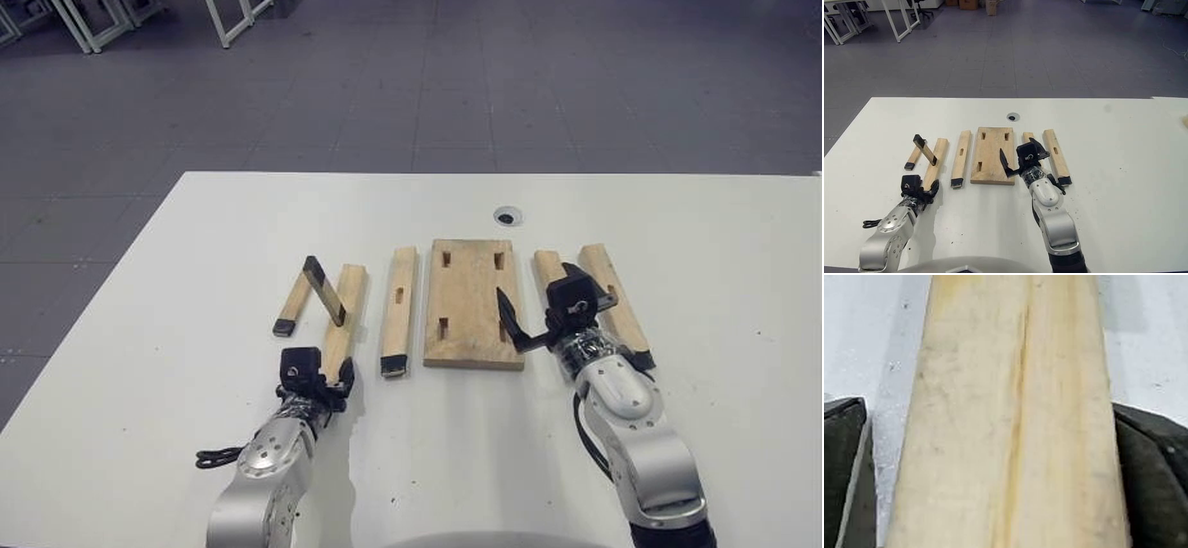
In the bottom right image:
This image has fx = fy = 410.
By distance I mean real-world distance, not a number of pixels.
Measure how far the point at (1012, 310) and the point at (1178, 362) are from each other.
Approximately 5.6 cm
How far back from the lens is the crossbar at (1010, 455)?
Approximately 7.4 cm
Say how far the point at (1144, 540) is from the crossbar at (1010, 455).
Approximately 2.6 cm
